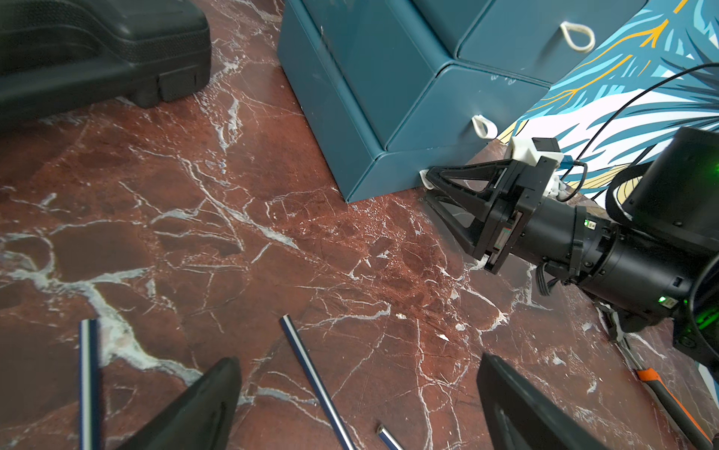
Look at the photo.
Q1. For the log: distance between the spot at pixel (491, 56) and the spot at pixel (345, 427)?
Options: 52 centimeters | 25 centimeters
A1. 25 centimeters

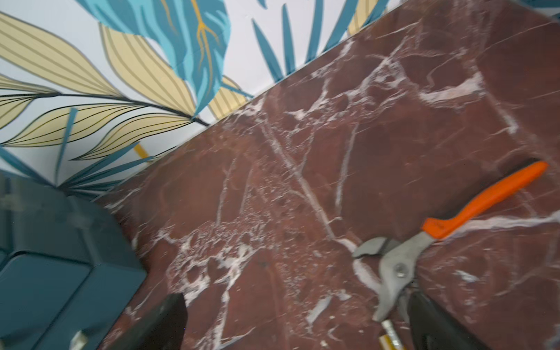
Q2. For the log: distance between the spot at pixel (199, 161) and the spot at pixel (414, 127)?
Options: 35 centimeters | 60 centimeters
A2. 35 centimeters

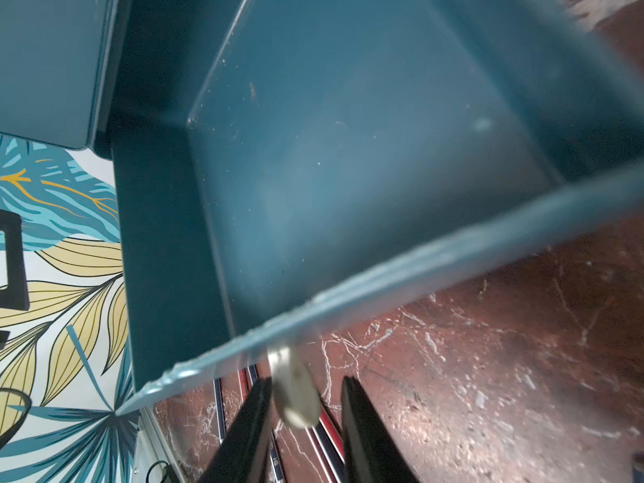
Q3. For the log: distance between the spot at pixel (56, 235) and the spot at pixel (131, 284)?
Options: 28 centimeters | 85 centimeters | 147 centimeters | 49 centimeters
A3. 49 centimeters

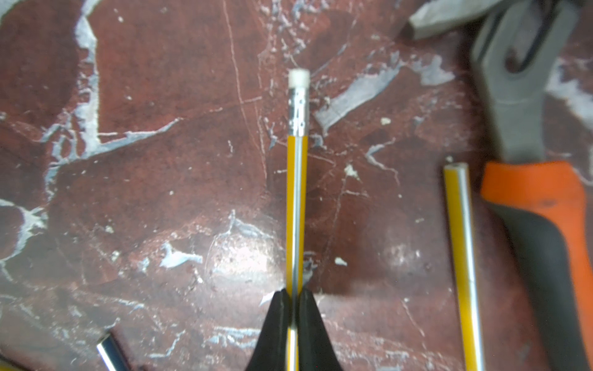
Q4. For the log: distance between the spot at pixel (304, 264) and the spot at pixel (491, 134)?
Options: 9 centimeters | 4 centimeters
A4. 9 centimeters

